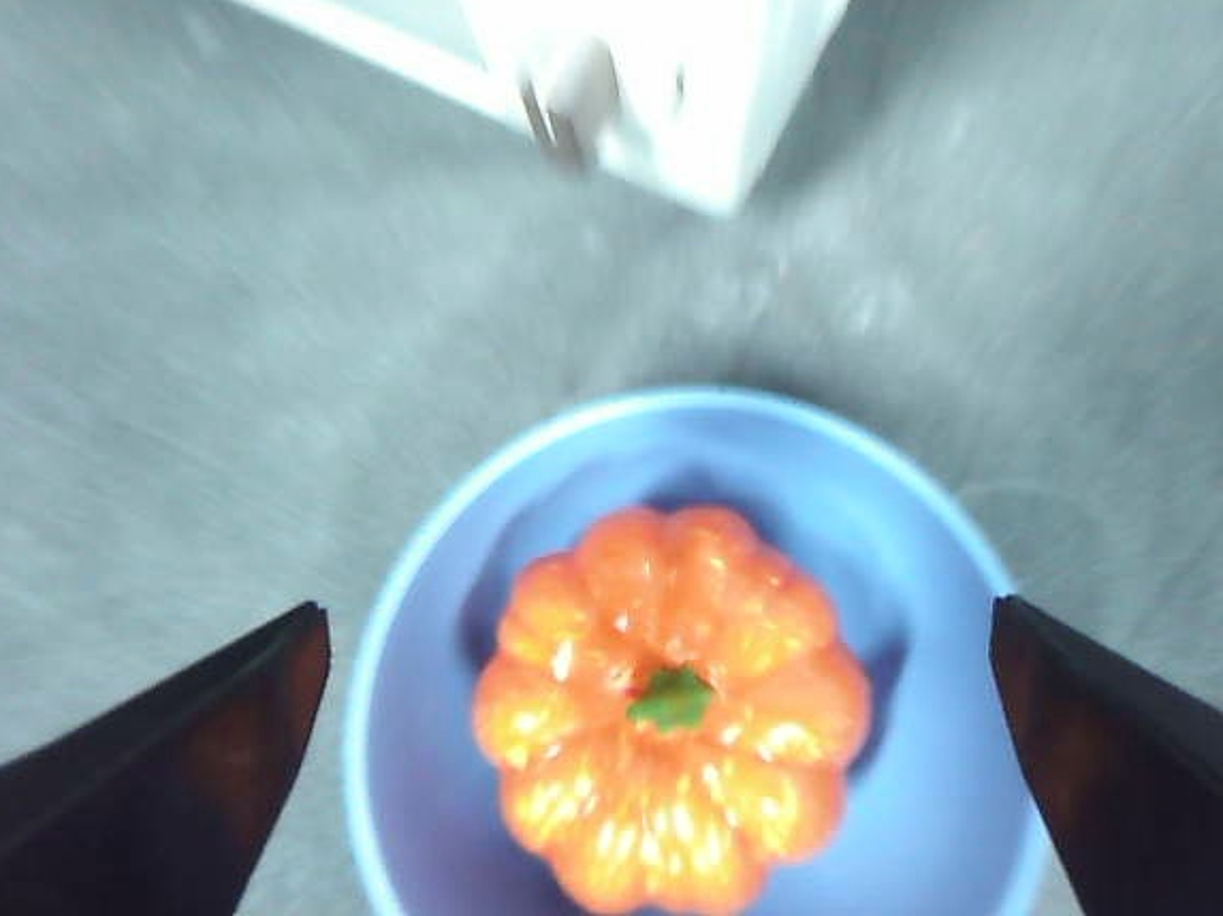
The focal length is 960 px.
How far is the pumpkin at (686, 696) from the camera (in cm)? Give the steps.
True size ≈ 7.7 cm
Edge pixels: (512, 834), (821, 591)
Apparent size = √((821 − 512)² + (834 − 591)²) = 393 px
Depth = focal length × true size / apparent size = 960 × 7.7 / 393 = 18.8 cm
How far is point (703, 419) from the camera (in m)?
0.209
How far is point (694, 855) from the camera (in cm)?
18.1
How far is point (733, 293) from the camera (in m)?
0.260
